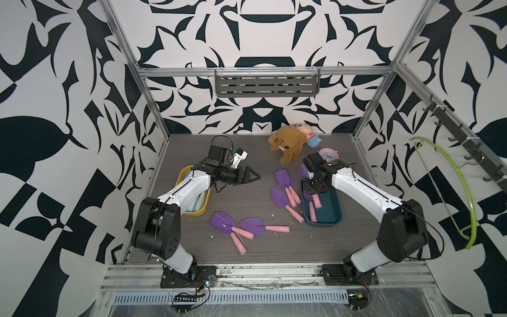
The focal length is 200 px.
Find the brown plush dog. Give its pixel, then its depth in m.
(289, 140), 0.970 m
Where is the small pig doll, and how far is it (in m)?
(313, 140), 1.119 m
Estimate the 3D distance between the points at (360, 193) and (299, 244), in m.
0.426
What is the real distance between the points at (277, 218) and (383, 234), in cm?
48.7
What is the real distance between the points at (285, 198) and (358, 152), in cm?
56.3
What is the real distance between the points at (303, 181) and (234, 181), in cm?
26.9
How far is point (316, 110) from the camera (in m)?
1.153
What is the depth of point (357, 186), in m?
0.538
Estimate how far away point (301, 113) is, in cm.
117.1
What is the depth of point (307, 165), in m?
0.726
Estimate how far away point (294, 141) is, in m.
0.973
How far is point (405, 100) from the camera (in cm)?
88.5
